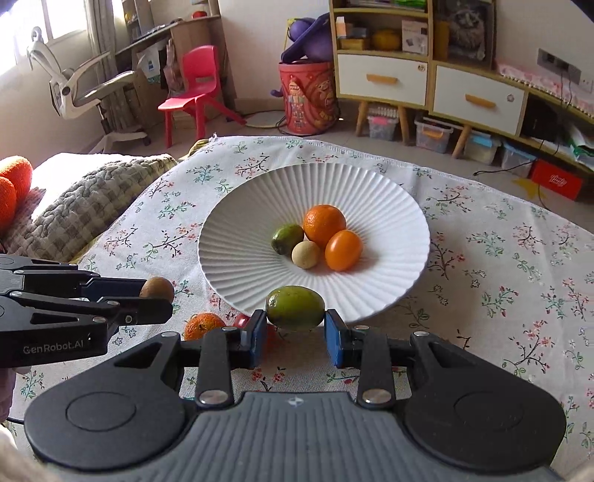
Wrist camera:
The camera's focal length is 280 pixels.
Distance of the green fruit located at x=295, y=308 relative to the red chair located at x=193, y=85?
156.2 cm
I want to know how far the red chair located at x=193, y=85 is from the camera.
124.7 cm
The knitted blanket located at x=85, y=208: more than 81 cm from the lens or not?
nope
Determine whether point x=177, y=69 is positioned at a distance of less than 200 cm from the camera.
yep
How far would I have to move to get from point x=391, y=290 to the knitted blanket located at x=85, y=208 in a straight line?
44.2 cm
The green fruit located at x=295, y=308 vs point x=294, y=210: is the first one nearer the camera?
yep
